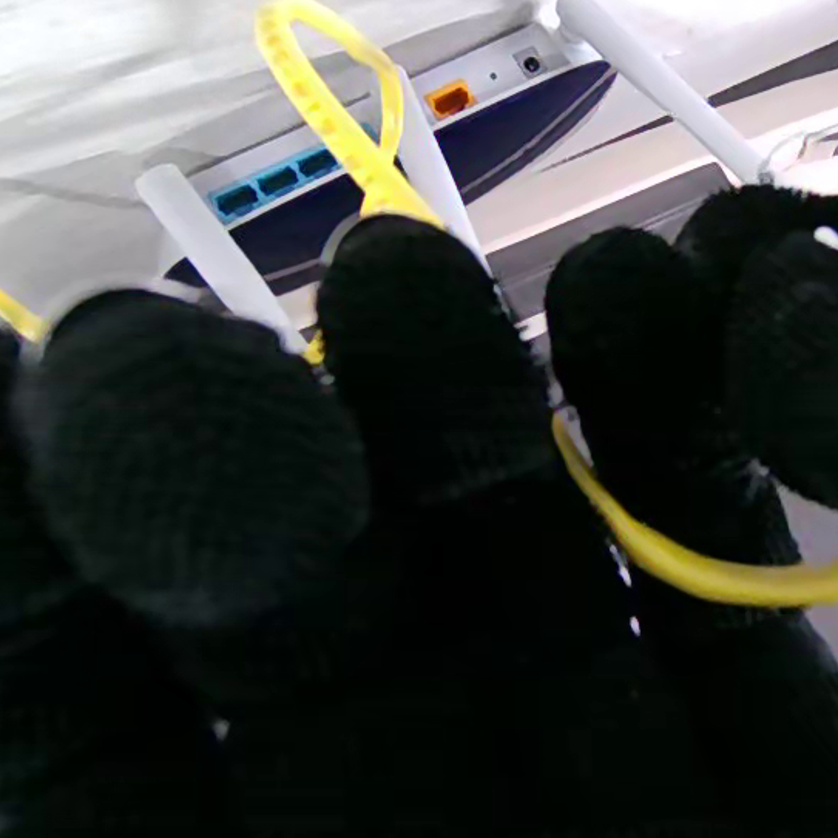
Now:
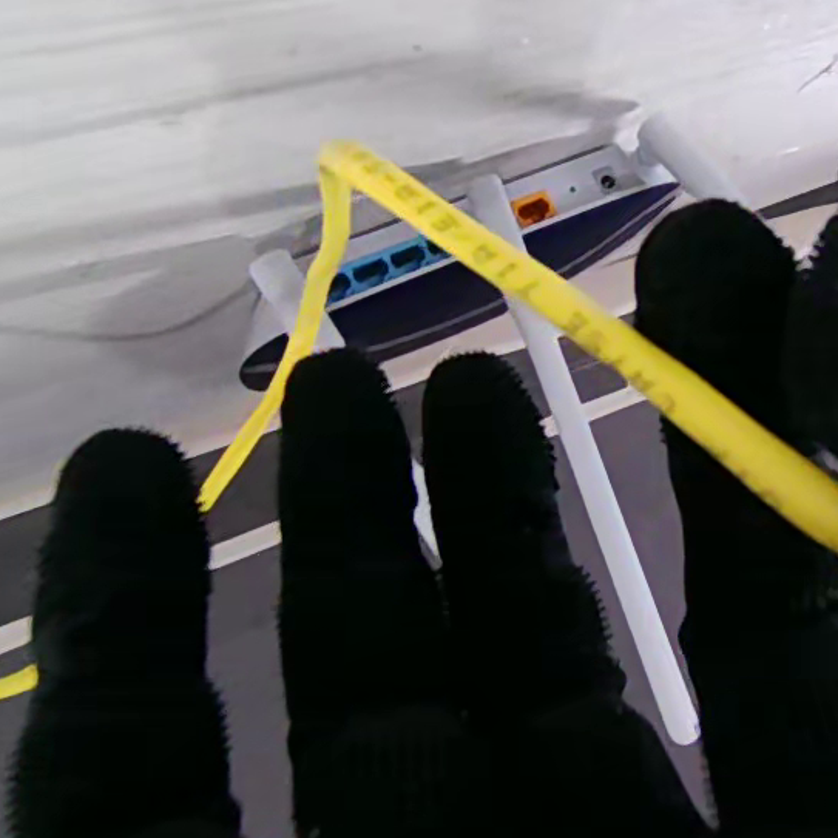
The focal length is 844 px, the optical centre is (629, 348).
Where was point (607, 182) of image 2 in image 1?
[531, 65]
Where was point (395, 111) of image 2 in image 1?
out of view
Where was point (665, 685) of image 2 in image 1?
hidden
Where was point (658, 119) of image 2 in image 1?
out of view
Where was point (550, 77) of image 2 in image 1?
out of view
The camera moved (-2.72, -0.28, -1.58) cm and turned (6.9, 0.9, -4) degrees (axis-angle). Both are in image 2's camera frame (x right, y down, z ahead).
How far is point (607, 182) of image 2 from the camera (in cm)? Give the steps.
Same point in image 1: (531, 65)
Lens distortion: small
With the camera's turn undone = (531, 65) rotated by (-6.9, -0.9, 4) degrees = (537, 167)
Parallax in x = 537 − 607 = -70 px
Pixels from centre = 537 − 629 = -92 px
Depth = (focal length × move right − pixels from centre × move ahead) / parallax = (844 × (-2.72) − (-92) × (-1.58)) / (-70) = (-2295.68 − 145.36) / (-70) = -2441.04 / (-70) = 34.9 cm
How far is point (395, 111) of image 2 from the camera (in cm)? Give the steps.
Same point in image 1: out of view, so can't triangulate
Depth ≈ 24.3 cm
